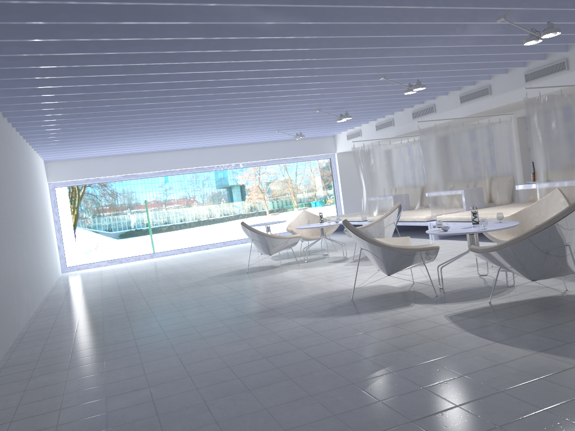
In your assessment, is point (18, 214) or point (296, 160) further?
point (296, 160)

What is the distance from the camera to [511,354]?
9.14 feet

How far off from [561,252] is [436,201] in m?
4.93

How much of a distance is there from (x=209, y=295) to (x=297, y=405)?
352 centimetres

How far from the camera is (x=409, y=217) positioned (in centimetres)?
877

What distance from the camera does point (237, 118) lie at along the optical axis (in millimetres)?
8616

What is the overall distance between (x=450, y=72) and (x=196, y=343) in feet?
18.0

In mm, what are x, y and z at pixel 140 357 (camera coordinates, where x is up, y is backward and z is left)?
(-1054, -3686, 1091)

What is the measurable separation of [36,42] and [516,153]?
7836mm

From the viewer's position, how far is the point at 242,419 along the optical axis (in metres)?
2.41

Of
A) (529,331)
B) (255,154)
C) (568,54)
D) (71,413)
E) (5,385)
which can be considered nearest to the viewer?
(71,413)

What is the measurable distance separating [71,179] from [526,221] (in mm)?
9224

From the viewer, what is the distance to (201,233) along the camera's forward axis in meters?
13.7

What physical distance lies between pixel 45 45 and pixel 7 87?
1.14m

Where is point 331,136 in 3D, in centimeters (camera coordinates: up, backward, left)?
(209, -1316, -115)

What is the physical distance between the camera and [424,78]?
748cm

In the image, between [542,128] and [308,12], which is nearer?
[308,12]

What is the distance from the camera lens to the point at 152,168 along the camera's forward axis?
37.8 ft

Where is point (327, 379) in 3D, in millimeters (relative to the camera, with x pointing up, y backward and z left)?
(-917, -2780, -221)

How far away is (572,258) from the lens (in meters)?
3.38

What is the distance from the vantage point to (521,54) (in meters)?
6.79

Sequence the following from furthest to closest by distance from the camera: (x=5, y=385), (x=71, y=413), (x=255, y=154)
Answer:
1. (x=255, y=154)
2. (x=5, y=385)
3. (x=71, y=413)

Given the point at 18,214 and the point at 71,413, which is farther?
the point at 18,214
